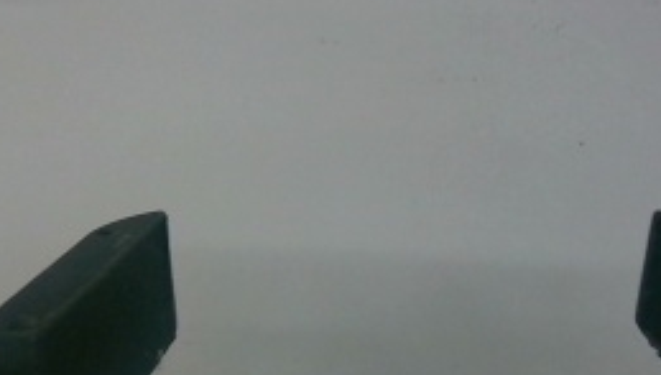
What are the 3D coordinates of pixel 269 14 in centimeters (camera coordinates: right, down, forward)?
(-2.7, -7.8, 25.3)

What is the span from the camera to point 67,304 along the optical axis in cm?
6.6

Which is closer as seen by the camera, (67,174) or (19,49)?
(67,174)

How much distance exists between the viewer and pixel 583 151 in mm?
189

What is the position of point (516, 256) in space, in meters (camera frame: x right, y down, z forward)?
(0.057, 0.021, 0.167)

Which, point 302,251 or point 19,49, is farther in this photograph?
point 19,49

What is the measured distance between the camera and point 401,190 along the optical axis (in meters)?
0.185

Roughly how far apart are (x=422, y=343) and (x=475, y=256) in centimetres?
3.3

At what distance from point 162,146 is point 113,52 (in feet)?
0.215

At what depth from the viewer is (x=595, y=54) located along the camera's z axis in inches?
8.61

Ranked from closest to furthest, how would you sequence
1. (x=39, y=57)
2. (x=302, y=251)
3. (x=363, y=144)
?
(x=302, y=251), (x=363, y=144), (x=39, y=57)

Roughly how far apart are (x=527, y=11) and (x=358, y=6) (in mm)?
74

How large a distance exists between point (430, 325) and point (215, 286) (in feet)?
0.213

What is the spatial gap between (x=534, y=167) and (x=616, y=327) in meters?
0.060

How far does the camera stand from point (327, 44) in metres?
0.236

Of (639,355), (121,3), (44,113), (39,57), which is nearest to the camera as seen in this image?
(639,355)

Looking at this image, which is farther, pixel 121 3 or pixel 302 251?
pixel 121 3

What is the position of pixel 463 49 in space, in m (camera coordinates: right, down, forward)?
(0.055, -0.057, 0.227)

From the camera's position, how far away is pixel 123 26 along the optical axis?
0.256 metres

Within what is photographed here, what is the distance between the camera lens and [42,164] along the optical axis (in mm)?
207

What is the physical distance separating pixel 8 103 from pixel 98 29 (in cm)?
5.2

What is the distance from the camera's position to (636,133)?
0.630 ft

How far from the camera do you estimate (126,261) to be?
0.078 m
